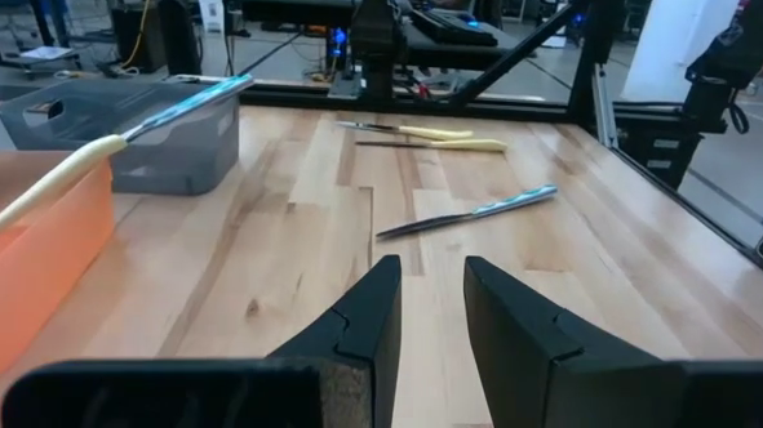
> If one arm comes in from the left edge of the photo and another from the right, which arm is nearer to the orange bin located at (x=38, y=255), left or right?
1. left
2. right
1
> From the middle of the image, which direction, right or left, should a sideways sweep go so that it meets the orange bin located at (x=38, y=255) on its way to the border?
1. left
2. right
1
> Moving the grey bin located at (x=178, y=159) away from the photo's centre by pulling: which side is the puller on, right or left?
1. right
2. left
2
